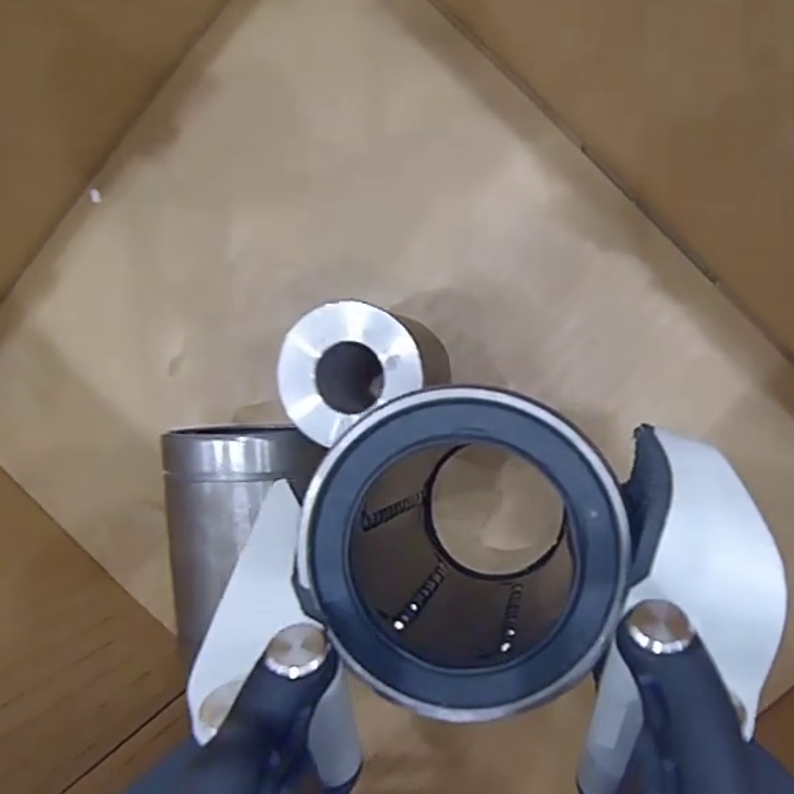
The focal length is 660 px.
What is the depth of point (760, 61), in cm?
9.7
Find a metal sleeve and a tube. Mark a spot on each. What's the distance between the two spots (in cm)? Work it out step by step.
Metal sleeve: pixel (467, 666), depth ≈ 9.5 cm
Tube: pixel (220, 529), depth ≈ 17.4 cm
Offset across the image ≈ 7.0 cm
Depth offset = 17.4 - 9.5 = 7.9 cm
Total distance = √(offset across the image² + depth offset²) = √(7.0² + 7.9²) = 10.6 cm
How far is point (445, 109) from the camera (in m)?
0.198
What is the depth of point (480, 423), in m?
0.095
